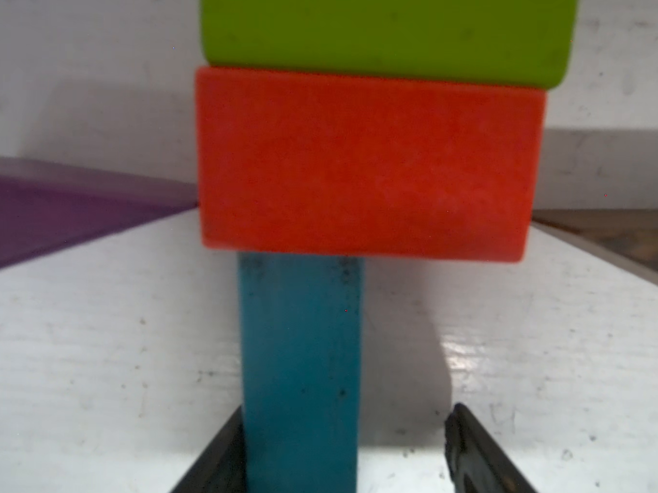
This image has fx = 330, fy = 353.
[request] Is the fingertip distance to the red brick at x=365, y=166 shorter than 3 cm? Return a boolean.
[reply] False
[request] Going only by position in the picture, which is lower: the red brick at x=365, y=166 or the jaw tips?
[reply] The jaw tips
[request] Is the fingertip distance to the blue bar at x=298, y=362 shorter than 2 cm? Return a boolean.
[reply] False
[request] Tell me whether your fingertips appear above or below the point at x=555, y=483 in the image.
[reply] Above
